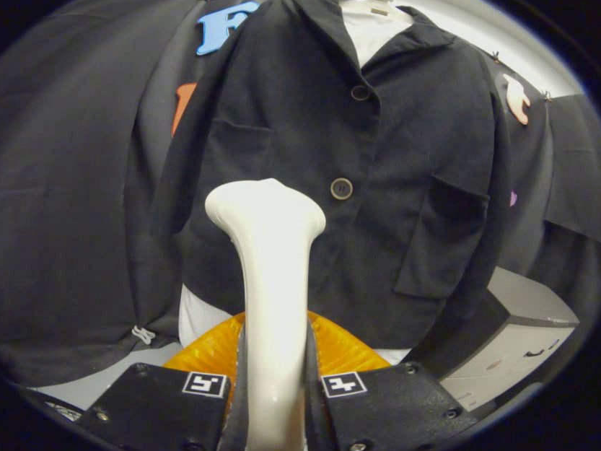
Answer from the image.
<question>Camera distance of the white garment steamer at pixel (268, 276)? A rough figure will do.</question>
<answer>12 centimetres or so.</answer>
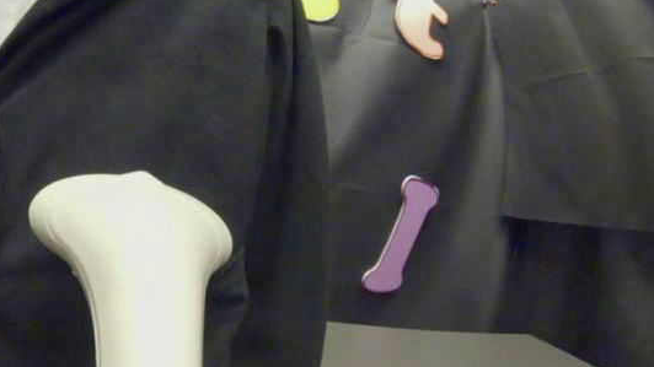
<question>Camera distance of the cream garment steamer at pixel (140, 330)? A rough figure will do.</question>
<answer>10 centimetres or so.</answer>
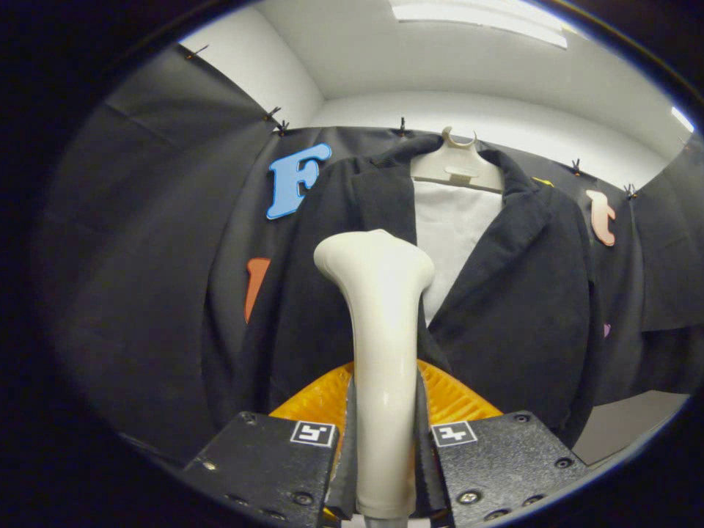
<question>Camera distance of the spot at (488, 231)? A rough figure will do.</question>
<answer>22 centimetres or so.</answer>
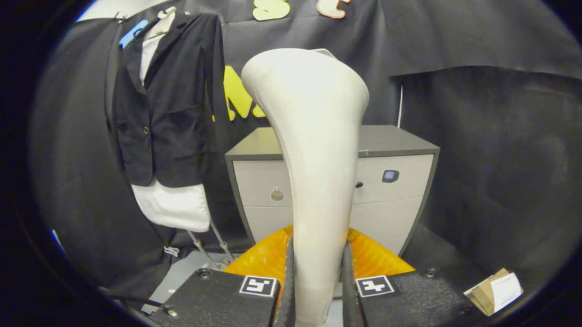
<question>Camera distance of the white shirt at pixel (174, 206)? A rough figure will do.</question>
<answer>54 centimetres or so.</answer>
